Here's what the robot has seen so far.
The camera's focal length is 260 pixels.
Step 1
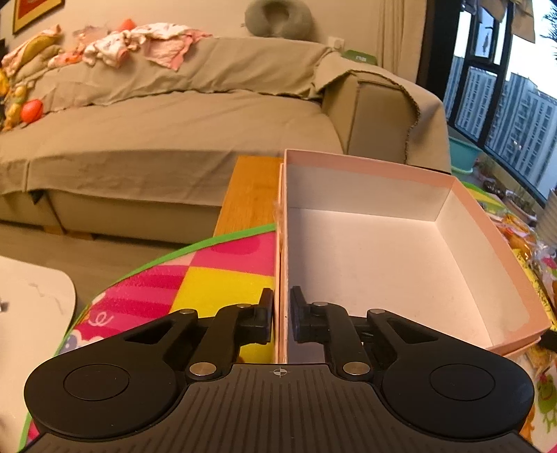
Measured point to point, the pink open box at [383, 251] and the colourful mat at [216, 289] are 15 cm apart.
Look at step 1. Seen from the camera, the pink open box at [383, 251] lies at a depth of 23 cm.
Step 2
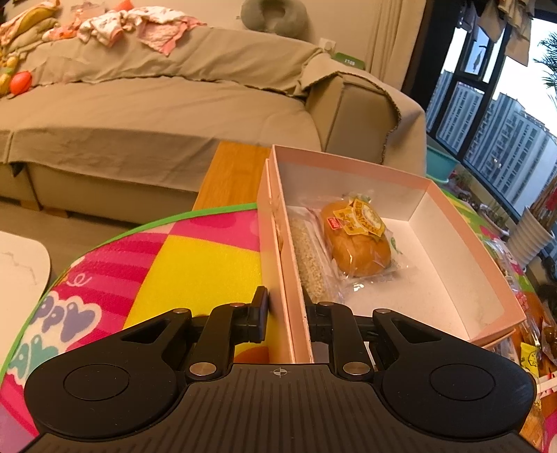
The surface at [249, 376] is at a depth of 6 cm.
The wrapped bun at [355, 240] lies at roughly 21 cm from the camera.
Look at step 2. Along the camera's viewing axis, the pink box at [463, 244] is 21 cm out.
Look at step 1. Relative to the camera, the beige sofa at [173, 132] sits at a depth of 66 cm.
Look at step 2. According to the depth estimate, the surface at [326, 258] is 21 cm from the camera.
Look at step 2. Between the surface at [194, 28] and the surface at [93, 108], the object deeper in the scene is the surface at [194, 28].
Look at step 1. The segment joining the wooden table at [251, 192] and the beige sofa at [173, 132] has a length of 50 cm.
